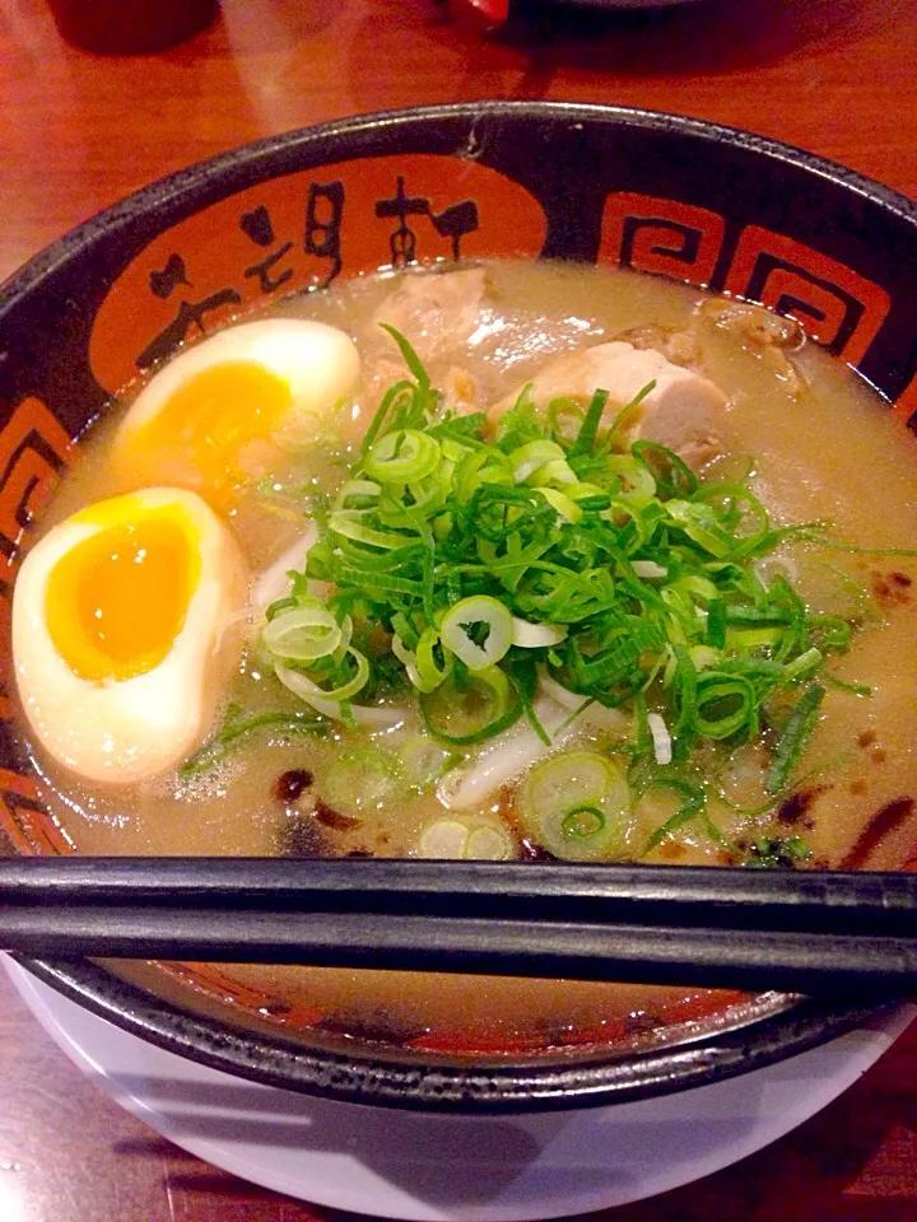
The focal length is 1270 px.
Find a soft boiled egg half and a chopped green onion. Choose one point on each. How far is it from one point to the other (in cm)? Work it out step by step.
Soft boiled egg half: at (127, 633), depth ≈ 24.0 cm
Chopped green onion: at (795, 737), depth ≈ 22.8 cm
Gap across the image ≈ 12.4 cm
Depth gap = 24.0 - 22.8 = 1.2 cm
Total distance = √(gap across the image² + depth gap²) = √(12.4² + 1.2²) = 12.5 cm
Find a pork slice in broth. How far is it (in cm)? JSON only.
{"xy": [623, 381], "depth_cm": 25.8}
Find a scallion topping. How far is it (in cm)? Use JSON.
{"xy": [562, 598], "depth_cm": 21.9}
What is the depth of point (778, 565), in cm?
25.0
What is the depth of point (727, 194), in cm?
27.0
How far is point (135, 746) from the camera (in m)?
0.232
